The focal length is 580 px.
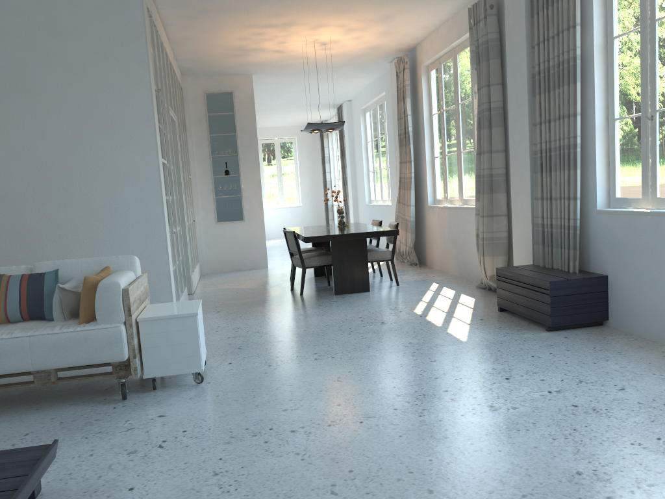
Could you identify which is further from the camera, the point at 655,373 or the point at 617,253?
the point at 617,253

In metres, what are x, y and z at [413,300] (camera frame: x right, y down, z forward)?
(0.86, 0.47, 6.15)

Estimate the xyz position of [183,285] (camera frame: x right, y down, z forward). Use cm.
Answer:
(-166, 32, 643)

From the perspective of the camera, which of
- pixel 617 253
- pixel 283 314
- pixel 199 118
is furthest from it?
pixel 199 118

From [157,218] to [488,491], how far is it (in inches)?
149

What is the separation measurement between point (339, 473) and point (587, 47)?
3832mm

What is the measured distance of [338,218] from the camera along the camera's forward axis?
792cm

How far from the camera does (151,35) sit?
5437 millimetres

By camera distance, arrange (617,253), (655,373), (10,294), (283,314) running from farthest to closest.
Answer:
(283,314)
(617,253)
(10,294)
(655,373)

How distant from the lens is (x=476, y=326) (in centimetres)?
484

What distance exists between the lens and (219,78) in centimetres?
945

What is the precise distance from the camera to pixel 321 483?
7.85 ft

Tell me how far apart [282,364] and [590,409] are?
2057 millimetres

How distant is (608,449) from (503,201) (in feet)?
12.3

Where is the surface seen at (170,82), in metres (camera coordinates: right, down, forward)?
(-1.94, -2.08, 6.89)

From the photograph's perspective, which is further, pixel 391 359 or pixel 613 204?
pixel 613 204

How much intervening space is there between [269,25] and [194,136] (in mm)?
3108

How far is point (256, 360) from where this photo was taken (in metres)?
4.29

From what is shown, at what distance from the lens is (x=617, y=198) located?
14.6ft

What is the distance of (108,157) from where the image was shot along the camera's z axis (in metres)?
4.97

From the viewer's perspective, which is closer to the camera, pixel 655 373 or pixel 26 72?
pixel 655 373

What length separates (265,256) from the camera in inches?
388

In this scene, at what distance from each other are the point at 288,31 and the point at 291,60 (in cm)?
152
